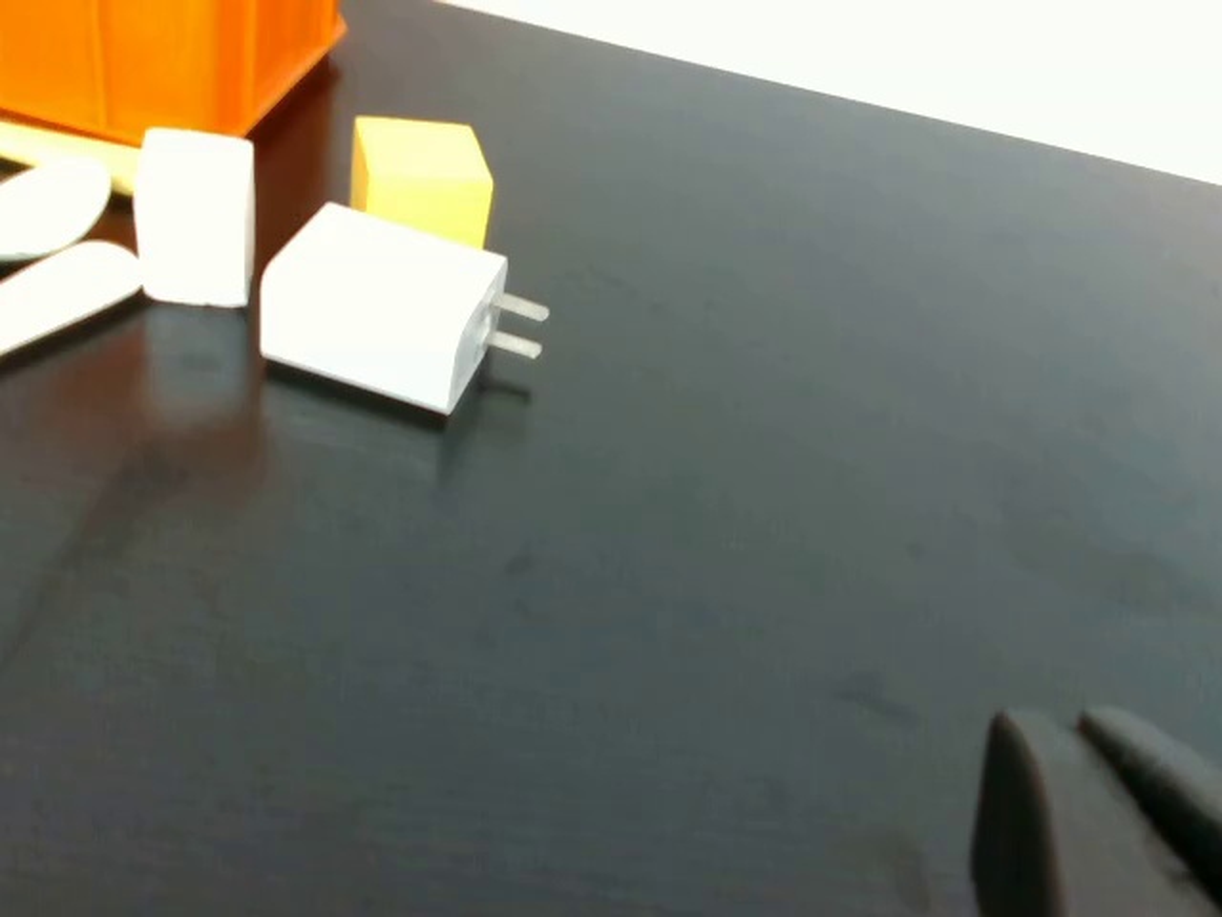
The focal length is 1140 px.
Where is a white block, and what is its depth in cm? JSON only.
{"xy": [193, 205], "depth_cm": 30.1}
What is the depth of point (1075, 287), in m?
0.466
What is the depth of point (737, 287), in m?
0.397
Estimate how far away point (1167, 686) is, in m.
0.301
